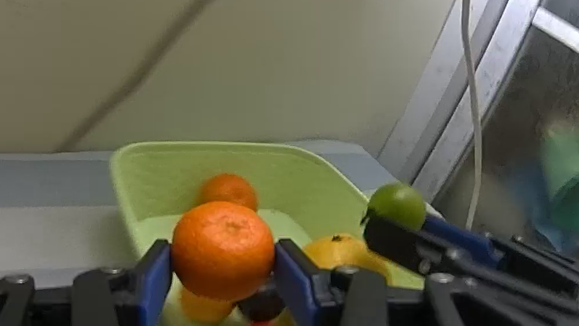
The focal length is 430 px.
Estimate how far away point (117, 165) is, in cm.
25.6
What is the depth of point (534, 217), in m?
0.470
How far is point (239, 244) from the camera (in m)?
0.128
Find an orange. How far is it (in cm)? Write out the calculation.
Pixel: (223, 246)
Edges: (172, 242), (274, 259)
Size in pixels = √((274 − 172)² + (259 − 242)²) = 103 px
True size ≈ 3.2 cm
Distance = focal length × true size ÷ size in pixels = 430 × 3.2 ÷ 103 = 13.4 cm
